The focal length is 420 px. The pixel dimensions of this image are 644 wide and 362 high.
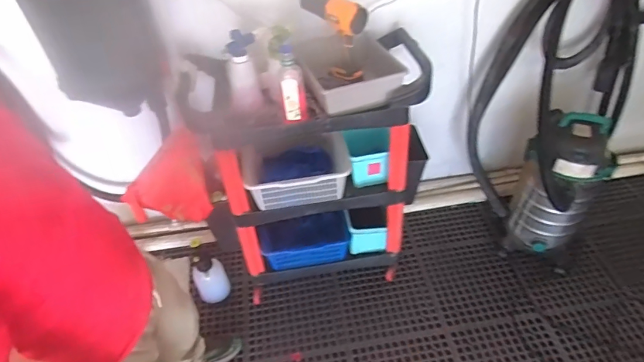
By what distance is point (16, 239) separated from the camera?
570 mm

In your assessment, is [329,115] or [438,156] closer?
[329,115]

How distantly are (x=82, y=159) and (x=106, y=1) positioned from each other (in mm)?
696

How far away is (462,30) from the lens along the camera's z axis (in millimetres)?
1532

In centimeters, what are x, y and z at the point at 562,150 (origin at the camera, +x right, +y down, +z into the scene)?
(85.1, -10.9, 150.4)

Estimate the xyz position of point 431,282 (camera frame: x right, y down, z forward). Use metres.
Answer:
(0.472, 0.437, 1.836)

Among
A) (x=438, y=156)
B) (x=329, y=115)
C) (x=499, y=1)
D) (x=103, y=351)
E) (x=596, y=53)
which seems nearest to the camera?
(x=103, y=351)

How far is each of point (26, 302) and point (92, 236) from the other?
5.29 inches

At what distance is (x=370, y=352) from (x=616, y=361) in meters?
0.884

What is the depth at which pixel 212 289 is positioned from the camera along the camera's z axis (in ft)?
5.667

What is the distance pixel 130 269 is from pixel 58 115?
107.0 centimetres

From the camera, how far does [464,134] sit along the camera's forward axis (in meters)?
1.893

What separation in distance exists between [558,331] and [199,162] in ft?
4.905

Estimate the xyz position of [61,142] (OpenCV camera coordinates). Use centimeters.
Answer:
(-100.0, -15.0, 163.1)

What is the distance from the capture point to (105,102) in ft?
4.961

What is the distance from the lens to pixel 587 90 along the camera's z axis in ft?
5.930

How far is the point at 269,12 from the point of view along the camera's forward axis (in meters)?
1.502

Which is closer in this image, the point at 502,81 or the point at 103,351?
the point at 103,351

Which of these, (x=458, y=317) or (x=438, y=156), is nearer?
(x=458, y=317)

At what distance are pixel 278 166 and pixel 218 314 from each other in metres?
0.692

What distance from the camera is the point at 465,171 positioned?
2069 mm

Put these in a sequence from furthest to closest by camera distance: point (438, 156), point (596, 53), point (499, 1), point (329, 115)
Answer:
point (438, 156) > point (596, 53) > point (499, 1) > point (329, 115)

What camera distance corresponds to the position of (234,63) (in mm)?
1335
